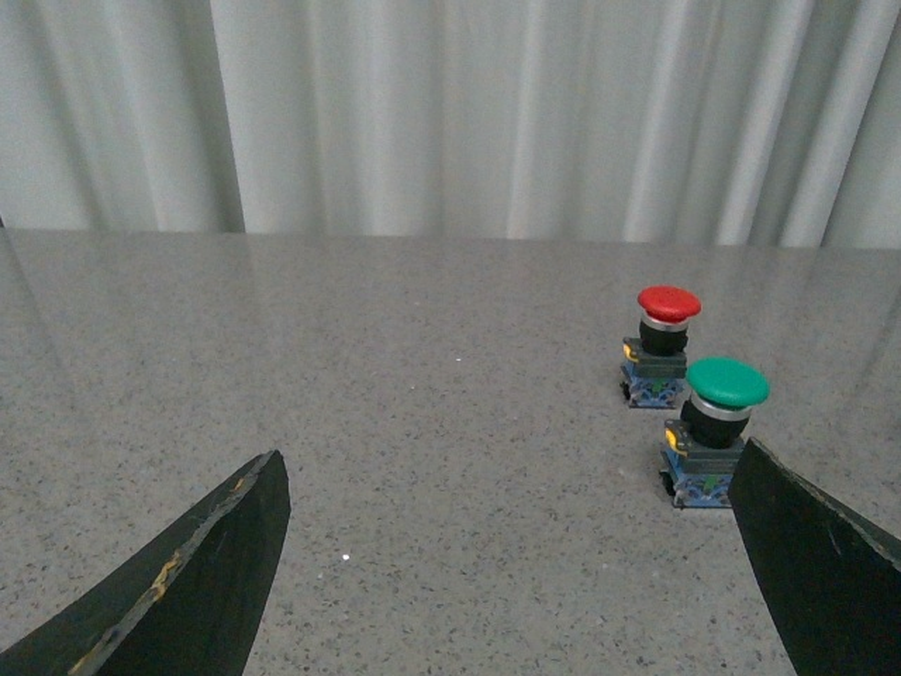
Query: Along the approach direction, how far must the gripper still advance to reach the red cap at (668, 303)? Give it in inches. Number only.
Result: 9.3
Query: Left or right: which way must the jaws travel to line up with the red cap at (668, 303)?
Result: right
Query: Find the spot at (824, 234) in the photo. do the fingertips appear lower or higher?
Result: lower
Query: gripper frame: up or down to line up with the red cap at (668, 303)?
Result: down
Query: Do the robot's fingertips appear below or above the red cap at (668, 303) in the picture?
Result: below
